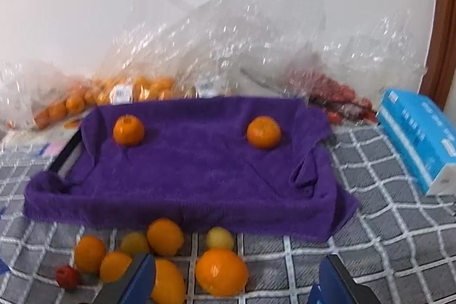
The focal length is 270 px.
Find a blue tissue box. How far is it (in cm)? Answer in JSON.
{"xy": [424, 142], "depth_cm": 25.9}
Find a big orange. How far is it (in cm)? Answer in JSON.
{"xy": [222, 272], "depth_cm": 19.2}
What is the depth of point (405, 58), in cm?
36.4
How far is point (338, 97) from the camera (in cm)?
39.4
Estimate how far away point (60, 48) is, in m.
0.45
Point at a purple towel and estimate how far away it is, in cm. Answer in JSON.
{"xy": [196, 173], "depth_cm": 30.9}
